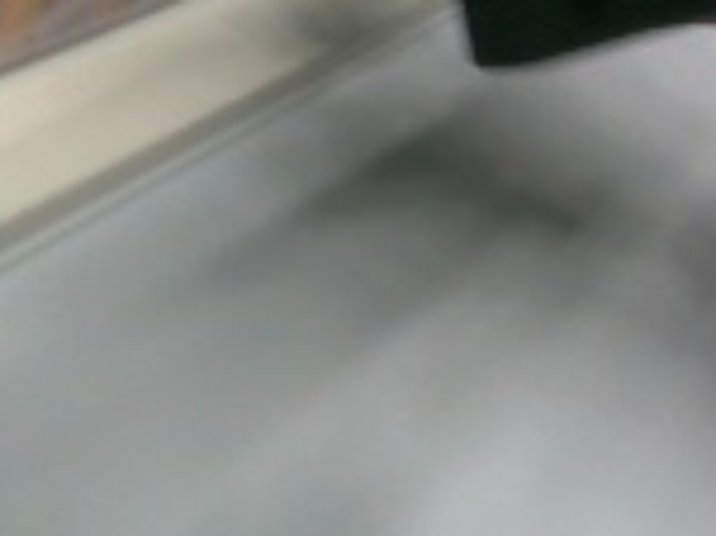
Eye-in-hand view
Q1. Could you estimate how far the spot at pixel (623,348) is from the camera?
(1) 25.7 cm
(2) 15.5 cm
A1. 1

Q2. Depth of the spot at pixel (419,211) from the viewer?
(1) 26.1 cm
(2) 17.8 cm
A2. 1

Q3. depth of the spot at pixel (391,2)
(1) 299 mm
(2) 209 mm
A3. 1

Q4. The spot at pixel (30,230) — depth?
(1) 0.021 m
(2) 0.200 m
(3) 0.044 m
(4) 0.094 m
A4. 2

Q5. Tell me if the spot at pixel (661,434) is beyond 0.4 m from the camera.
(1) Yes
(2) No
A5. 2

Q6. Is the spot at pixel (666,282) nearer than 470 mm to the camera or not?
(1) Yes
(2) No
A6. 1

